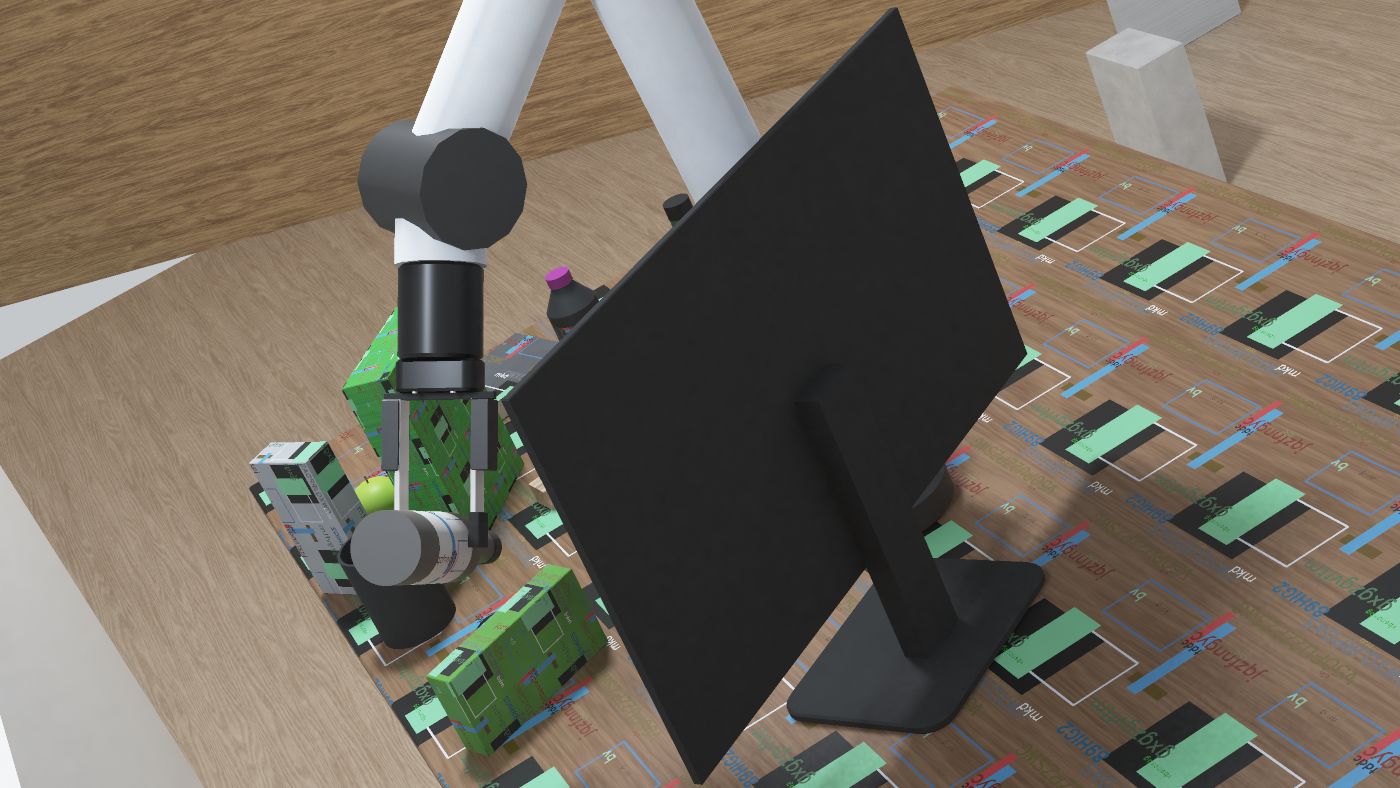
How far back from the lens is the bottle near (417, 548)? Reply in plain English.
5.8 feet or so.
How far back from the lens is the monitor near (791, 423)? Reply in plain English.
6.0 feet or so.
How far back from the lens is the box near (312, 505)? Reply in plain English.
7.9 feet or so.
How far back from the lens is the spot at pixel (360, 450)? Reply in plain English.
9.1 feet or so.
